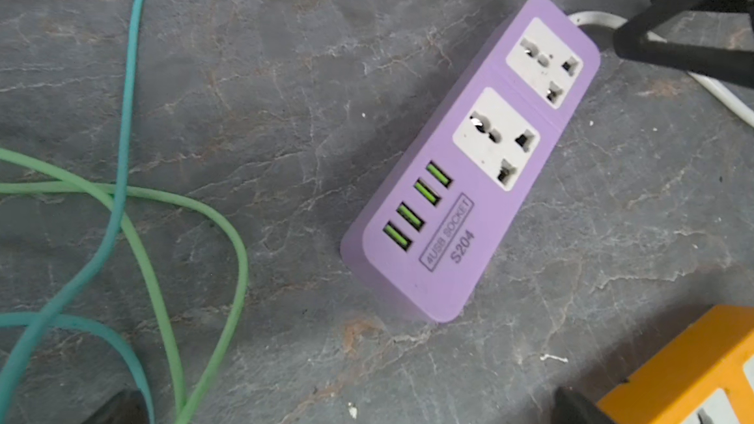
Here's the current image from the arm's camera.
Q: Which way, leftward or rightward in the camera's view, must the purple rectangular plastic power strip near (404, 278) be slid to knock into the orange rectangular plastic power strip near (678, 372)?
A: rightward
Q: For a grab at the centre of this view, which way would the grab be too far relative to the orange rectangular plastic power strip near (678, 372), left or right?
A: left
Q: Trimming the image upward from its lower edge, which of the orange rectangular plastic power strip near (678, 372) or the purple rectangular plastic power strip near (404, 278) is the last to be trimmed off?
A: the purple rectangular plastic power strip
